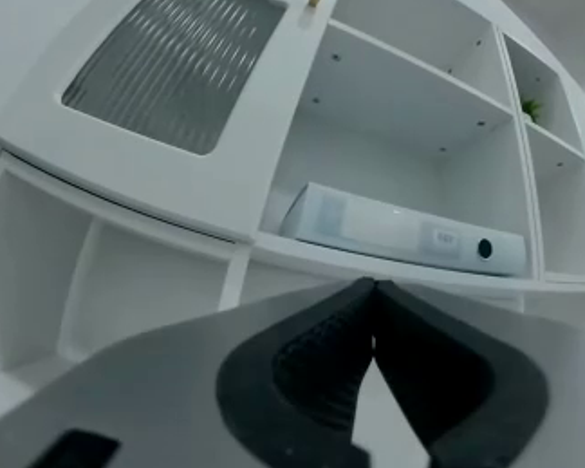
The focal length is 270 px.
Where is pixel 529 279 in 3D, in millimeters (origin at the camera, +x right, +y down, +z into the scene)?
(333, 91, 315)

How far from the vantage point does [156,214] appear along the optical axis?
0.794 feet

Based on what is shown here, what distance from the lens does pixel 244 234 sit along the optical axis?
0.24 metres

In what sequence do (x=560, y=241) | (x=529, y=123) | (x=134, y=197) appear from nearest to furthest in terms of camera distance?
(x=134, y=197) < (x=529, y=123) < (x=560, y=241)

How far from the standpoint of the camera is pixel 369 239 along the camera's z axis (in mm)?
274

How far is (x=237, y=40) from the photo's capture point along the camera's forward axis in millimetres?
270

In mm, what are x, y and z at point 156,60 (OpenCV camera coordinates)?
(-159, -173, 253)

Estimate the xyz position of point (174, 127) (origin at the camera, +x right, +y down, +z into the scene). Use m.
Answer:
(-0.118, -0.096, 0.251)

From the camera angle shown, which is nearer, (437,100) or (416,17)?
(437,100)

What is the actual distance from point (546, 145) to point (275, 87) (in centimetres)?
58.0

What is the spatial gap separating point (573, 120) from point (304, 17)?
28.28 inches

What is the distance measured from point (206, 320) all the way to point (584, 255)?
2.368ft

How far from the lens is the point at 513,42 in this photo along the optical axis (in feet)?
1.39

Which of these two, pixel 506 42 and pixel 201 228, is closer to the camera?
pixel 201 228

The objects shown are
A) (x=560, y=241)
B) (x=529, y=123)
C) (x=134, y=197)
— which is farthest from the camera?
(x=560, y=241)

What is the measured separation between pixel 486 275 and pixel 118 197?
16.16 inches

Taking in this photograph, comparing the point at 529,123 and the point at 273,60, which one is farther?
the point at 529,123

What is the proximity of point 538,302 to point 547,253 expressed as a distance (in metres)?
0.13

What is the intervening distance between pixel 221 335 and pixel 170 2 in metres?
0.38

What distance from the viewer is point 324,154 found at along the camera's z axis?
1.752ft

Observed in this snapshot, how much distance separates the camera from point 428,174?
1.877 ft

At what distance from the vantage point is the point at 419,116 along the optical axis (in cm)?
44.6

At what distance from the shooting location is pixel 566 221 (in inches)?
17.84
